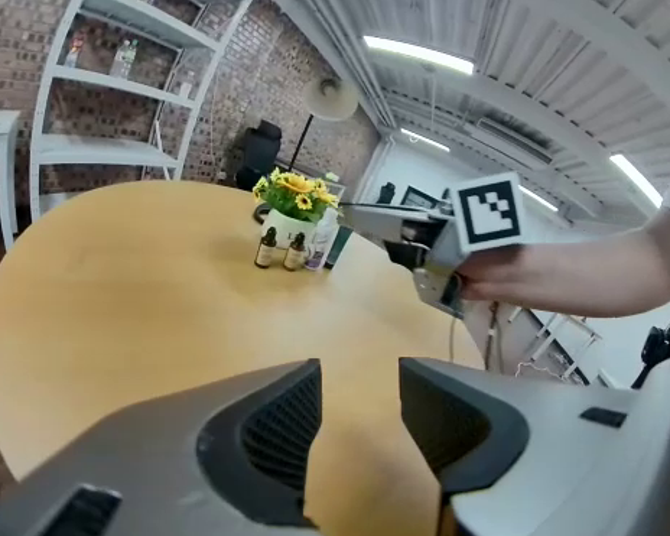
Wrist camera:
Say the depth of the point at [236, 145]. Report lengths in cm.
about 223.4 centimetres
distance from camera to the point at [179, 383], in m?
about 0.182 metres
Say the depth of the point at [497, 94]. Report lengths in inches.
about 69.2 inches
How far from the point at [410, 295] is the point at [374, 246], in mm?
about 332 millimetres
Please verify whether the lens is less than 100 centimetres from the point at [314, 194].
yep
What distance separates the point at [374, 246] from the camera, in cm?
about 87.0 centimetres
